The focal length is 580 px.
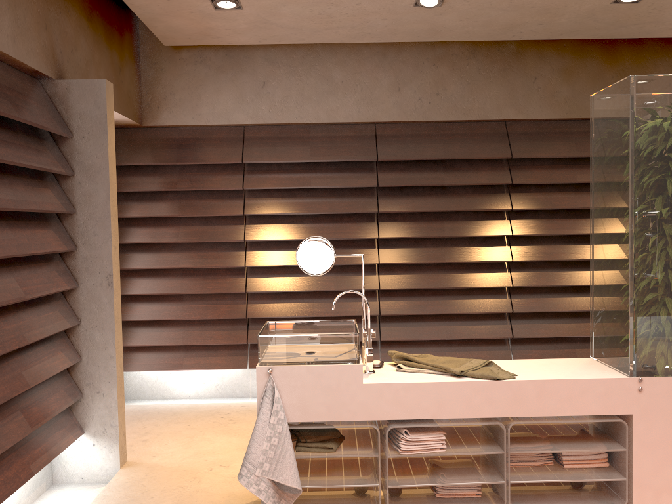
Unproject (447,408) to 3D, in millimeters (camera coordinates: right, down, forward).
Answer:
(450, 629, 2339)

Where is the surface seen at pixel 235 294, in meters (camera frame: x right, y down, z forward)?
(-0.75, 0.32, 4.36)

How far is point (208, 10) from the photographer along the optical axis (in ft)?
11.0

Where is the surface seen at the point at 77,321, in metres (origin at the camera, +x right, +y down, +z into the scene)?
(-1.31, 0.35, 2.95)

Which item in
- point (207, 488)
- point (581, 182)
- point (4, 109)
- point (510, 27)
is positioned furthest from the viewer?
point (581, 182)

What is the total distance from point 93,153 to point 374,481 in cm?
207

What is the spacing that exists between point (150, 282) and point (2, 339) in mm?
1992

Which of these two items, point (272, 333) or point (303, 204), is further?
point (303, 204)

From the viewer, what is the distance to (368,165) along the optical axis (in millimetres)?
4321

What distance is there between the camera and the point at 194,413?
3.90 metres

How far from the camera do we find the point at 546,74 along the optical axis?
169 inches

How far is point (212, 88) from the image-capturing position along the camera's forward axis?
14.0ft

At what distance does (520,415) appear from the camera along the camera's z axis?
234 centimetres

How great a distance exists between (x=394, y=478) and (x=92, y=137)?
2177mm

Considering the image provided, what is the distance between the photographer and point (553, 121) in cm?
439

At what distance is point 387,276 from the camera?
432cm

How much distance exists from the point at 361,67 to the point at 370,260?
4.66 ft

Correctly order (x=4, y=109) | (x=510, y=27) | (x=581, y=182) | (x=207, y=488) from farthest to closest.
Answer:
(x=581, y=182), (x=510, y=27), (x=207, y=488), (x=4, y=109)

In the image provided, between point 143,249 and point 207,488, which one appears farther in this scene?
point 143,249

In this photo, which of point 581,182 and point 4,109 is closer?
point 4,109

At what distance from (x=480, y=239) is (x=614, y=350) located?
1.97 metres

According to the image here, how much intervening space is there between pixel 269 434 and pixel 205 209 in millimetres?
2342

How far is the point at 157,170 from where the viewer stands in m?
4.30
